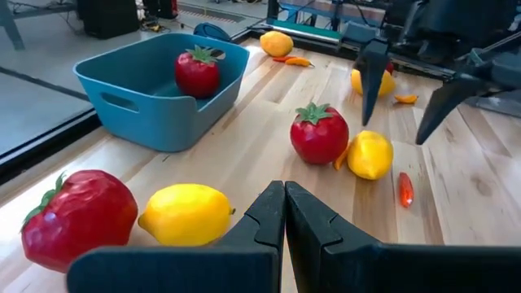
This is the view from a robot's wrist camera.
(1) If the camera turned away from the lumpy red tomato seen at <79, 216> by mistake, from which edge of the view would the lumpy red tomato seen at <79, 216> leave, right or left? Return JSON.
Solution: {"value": "left"}
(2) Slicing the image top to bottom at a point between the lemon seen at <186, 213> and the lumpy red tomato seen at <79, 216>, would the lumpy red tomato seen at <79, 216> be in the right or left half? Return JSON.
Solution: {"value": "left"}
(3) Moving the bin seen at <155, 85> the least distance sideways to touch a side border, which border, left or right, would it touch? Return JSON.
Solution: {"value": "left"}
